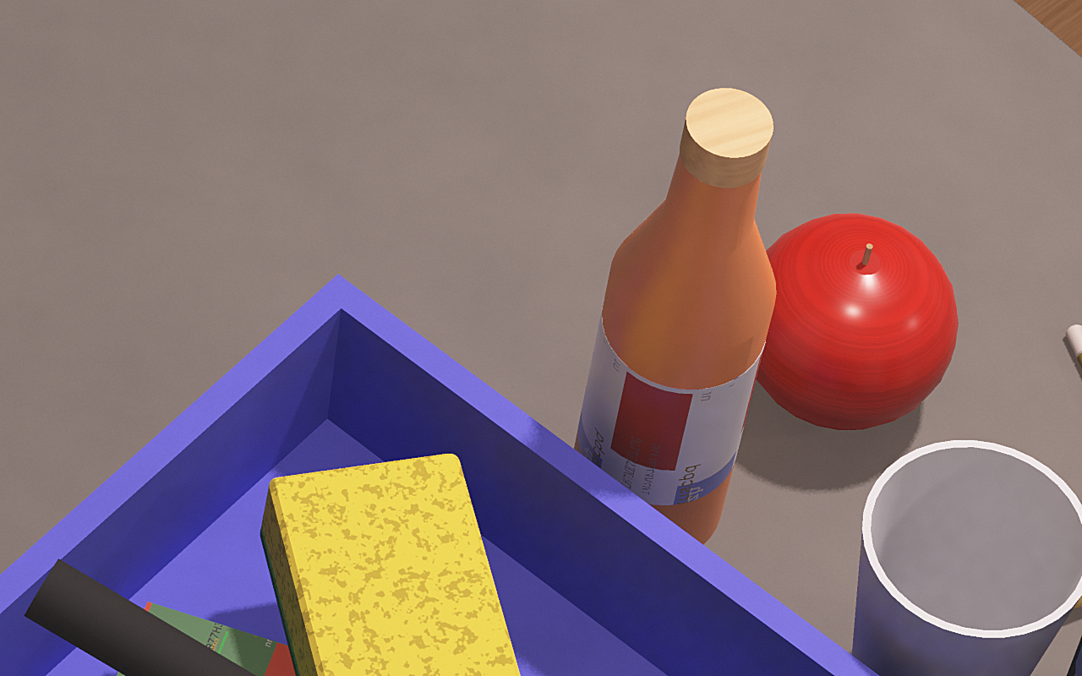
Of the spot at (760, 210) and the spot at (763, 156), nearest the camera position is the spot at (763, 156).
Along the camera's viewing axis, the bottle at pixel (686, 323) is 1.64 m out.
The straight-line distance between the spot at (1027, 533) and the bottle at pixel (686, 323) is 0.16 m.
The estimated depth of the spot at (500, 460) from the camera is 1.71 m.
The picture puts the spot at (702, 550) at a depth of 1.67 m.
